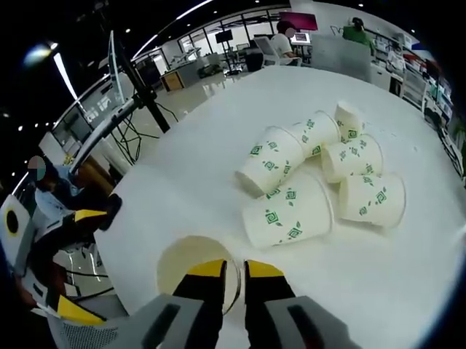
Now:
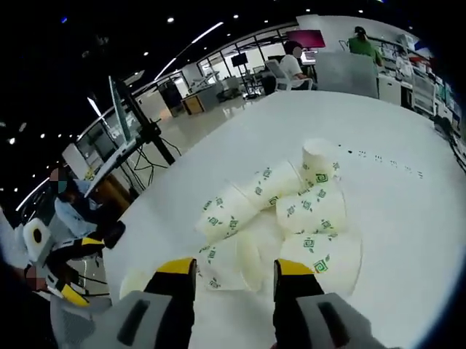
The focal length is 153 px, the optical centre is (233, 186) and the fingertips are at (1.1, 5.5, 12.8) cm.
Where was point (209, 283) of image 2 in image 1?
[288, 232]
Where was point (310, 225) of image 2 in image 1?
[358, 168]
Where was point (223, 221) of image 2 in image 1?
[279, 165]
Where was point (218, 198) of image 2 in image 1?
[270, 142]
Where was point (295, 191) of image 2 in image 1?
[336, 142]
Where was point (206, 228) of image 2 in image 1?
[261, 174]
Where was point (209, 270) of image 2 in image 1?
[291, 215]
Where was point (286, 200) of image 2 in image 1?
[334, 147]
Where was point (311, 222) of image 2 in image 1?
[358, 166]
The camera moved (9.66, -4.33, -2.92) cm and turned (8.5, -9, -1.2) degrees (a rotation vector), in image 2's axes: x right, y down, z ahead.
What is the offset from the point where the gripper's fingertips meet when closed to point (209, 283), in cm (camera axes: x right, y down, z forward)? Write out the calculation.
Same point in image 1: (288, 232)
Lens distortion: too large to triangulate
Depth by eye ~ 14.4 cm
Right of the camera ~ -2.8 cm
Down from the camera ~ 10.9 cm
From the fingertips = (right, down, depth) - fingertips = (-2.8, 10.9, 14.4) - (1.1, 5.5, 12.8) = (-3.9, 5.4, 1.6) cm
If I closed now, would that point be between the fingertips? no
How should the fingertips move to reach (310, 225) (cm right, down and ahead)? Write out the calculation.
Same point in image 1: (358, 168)
Lens distortion: too large to triangulate
Depth by eye ~ 15.1 cm
Right of the camera ~ 8.5 cm
Down from the camera ~ 4.4 cm
From the fingertips = (right, down, depth) - fingertips = (8.5, 4.4, 15.1) - (1.1, 5.5, 12.8) = (7.4, -1.1, 2.3) cm
If I closed now, would that point be between the fingertips? no
